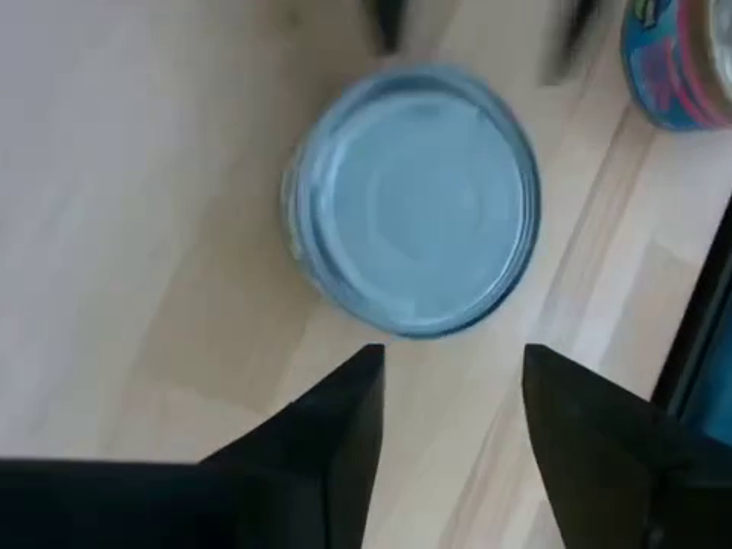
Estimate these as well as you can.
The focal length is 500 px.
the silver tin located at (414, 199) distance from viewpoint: 141 mm
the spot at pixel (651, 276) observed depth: 224 mm
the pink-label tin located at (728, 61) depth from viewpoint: 180 mm
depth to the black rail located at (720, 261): 244 mm
